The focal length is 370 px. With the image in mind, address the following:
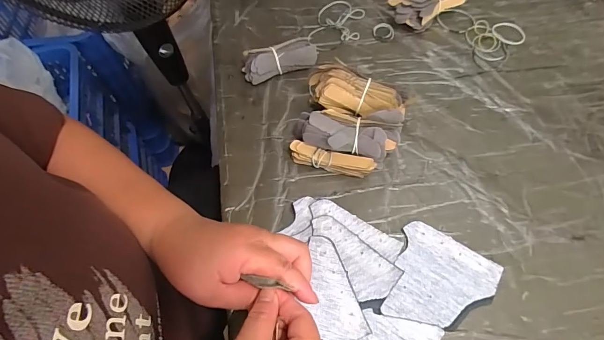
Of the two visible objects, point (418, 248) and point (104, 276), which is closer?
point (104, 276)

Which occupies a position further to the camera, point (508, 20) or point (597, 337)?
point (508, 20)

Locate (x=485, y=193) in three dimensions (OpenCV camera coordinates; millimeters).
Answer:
(214, 28, 426)

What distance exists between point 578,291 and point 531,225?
7.6 centimetres

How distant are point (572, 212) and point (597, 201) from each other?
37mm

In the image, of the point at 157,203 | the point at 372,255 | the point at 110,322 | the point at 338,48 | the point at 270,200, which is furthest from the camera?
the point at 338,48

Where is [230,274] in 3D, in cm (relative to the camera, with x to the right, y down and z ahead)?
(-5.4, 7.9, 27.6)

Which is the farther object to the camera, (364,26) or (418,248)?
(364,26)

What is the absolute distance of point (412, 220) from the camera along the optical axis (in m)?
0.41

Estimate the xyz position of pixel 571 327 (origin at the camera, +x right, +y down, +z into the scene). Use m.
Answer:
(0.262, 0.153, 0.355)

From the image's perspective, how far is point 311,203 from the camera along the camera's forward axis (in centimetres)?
41.0

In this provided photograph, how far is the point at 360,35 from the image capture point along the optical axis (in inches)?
21.63

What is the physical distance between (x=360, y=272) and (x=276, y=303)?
0.397ft

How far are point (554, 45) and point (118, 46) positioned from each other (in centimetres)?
84.1

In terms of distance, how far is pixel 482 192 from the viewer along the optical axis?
427mm

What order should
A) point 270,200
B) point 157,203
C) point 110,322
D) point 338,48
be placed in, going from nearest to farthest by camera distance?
point 110,322 < point 157,203 < point 270,200 < point 338,48

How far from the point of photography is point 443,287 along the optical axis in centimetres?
37.3

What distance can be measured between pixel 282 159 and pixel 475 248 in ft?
0.78

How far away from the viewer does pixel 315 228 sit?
0.39 metres

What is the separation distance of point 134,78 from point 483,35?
82.9cm

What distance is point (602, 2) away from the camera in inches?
22.91

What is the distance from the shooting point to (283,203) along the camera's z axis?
41.6 cm

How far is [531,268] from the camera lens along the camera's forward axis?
1.257 ft
